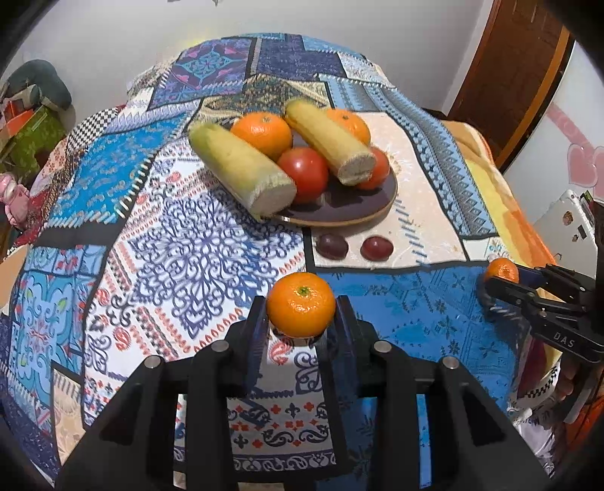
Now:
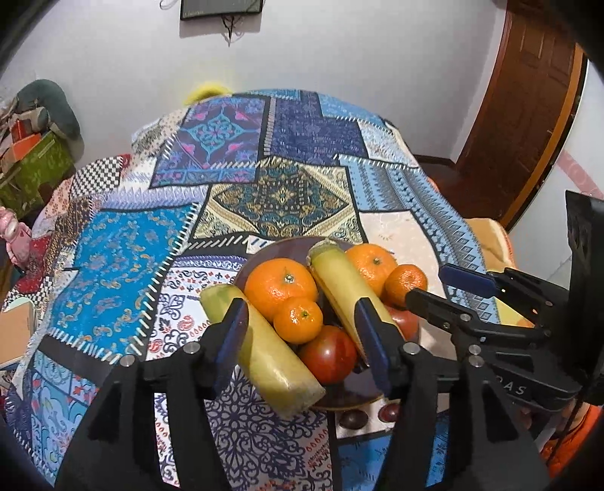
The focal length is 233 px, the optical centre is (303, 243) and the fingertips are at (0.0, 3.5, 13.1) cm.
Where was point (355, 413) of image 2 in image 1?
[334, 236]
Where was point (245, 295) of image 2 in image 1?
[228, 131]
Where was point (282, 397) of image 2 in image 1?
[251, 177]
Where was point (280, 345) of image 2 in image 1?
[253, 147]
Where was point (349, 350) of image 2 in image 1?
[321, 165]
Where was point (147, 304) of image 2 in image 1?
[140, 172]
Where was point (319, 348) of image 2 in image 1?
[291, 159]
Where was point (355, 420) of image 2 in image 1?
[334, 243]
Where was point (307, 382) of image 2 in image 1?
[276, 168]
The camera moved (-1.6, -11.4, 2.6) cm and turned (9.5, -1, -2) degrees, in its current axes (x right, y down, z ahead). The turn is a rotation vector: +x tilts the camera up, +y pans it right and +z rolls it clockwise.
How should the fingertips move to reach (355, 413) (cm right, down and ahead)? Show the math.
Same point in image 1: (334, 236)
Lens distortion: too large to triangulate
Depth by eye ≈ 14.9 cm
Right of the camera ≈ 4.3 cm
Down from the camera ≈ 13.8 cm
From the fingertips = (right, down, depth) − fingertips = (4.3, 13.8, 14.9) − (0.0, 3.5, 13.1) = (4.3, 10.3, 1.8) cm
Is that point where the fingertips would close? no
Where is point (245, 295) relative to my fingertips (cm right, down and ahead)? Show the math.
Same point in image 1: (228, 131)
Lens distortion: too large to triangulate
Depth by eye ≈ 17.8 cm
Right of the camera ≈ -4.6 cm
Down from the camera ≈ 4.1 cm
From the fingertips = (right, down, depth) − fingertips = (-4.6, 4.1, 17.8) − (0.0, 3.5, 13.1) = (-4.6, 0.6, 4.7) cm
Is that point where the fingertips would close? no
